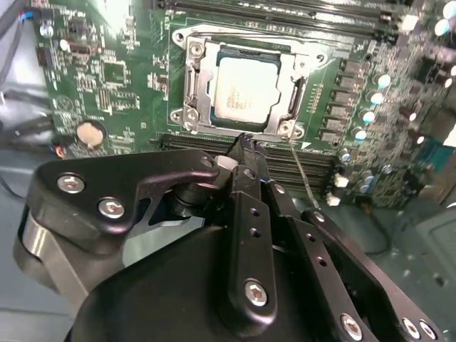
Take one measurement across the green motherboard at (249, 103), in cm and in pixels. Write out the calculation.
Real size ~ 29.0 cm
Edges: (51, 103), (447, 103)
Size in pixels = 447 - 51 = 396 px
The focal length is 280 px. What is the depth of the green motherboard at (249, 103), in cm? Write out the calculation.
Depth = focal length * real size / size in pixels = 280 * 29.0 / 396 = 20.5 cm
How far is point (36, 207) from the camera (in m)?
0.066
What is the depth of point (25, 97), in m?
0.226
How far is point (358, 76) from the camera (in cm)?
19.2
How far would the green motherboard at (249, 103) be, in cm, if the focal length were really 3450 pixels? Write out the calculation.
Depth = focal length * real size / size in pixels = 3450 * 29.0 / 396 = 252.7 cm
